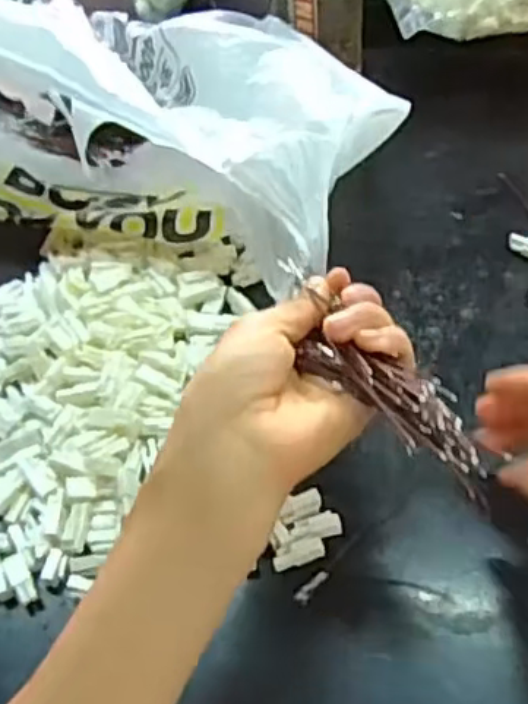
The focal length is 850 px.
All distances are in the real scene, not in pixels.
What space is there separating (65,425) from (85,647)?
6.87 inches

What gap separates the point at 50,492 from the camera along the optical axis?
17.48 inches

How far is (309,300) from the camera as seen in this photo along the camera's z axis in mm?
383

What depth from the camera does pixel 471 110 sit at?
0.640m

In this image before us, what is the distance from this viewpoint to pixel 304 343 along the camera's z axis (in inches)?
14.94

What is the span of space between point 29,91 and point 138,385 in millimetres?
186

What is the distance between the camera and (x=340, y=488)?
44.4 centimetres

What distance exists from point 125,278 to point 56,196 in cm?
9.1

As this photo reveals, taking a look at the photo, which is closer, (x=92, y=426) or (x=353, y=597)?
(x=353, y=597)

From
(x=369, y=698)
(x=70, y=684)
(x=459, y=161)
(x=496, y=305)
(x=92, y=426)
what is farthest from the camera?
(x=459, y=161)

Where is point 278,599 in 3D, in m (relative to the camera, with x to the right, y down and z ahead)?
(0.007, 0.119, 0.423)

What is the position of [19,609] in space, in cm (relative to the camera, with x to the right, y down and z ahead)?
(-12.2, 12.7, 43.7)

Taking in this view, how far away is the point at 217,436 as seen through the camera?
326mm

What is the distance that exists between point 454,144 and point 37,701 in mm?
468

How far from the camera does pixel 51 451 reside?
460mm

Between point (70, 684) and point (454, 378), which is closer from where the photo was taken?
point (70, 684)

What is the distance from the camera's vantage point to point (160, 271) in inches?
21.06

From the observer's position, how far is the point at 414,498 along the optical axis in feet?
1.459

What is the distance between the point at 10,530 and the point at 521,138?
1.429ft

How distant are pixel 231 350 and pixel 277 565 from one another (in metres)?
0.133

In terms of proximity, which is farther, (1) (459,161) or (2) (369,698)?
(1) (459,161)

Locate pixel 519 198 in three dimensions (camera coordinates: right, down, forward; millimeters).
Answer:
(174, -105, 573)

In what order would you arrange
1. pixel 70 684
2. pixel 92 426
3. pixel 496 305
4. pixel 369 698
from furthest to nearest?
pixel 496 305 > pixel 92 426 > pixel 369 698 > pixel 70 684
